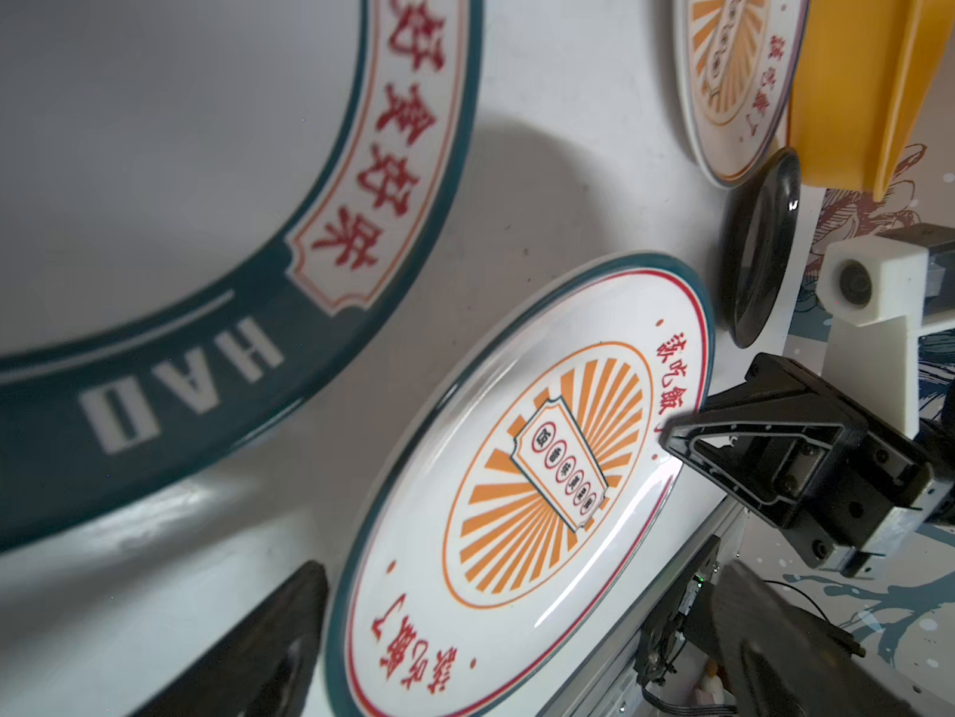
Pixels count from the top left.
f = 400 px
(1) Does reaching the yellow bin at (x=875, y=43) mean moving the hand left or right?
Solution: right
(2) Along the approach vector, what's the offset from the TCP to the yellow bin (centimeters)? Just the number.
Solution: 26.3
